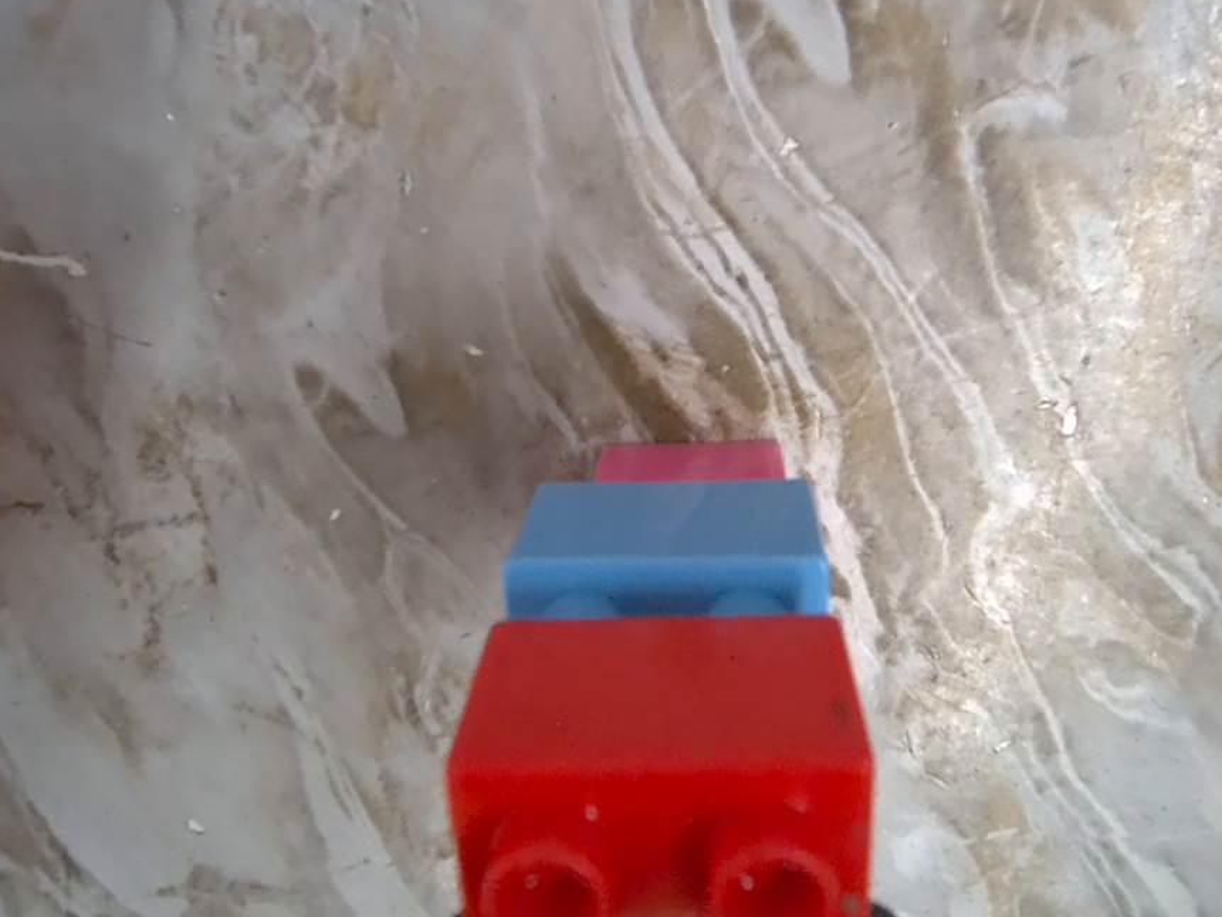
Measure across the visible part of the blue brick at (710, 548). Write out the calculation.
Physical size ≈ 3.0 cm
Endpoints: (513, 551), (823, 547)
Apparent size = √((823 - 513)² + (551 - 547)²) = 310 px
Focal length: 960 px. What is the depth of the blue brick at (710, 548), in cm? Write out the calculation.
Distance from the camera = focal length · physical size / apparent size = 960 · 3.0 / 310 = 9.3 cm
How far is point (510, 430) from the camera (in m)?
0.17
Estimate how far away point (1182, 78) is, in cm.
14.8
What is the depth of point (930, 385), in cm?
16.4
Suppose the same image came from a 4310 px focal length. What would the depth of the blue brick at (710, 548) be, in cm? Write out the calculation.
Distance from the camera = focal length · physical size / apparent size = 4310 · 3.0 / 310 = 41.7 cm
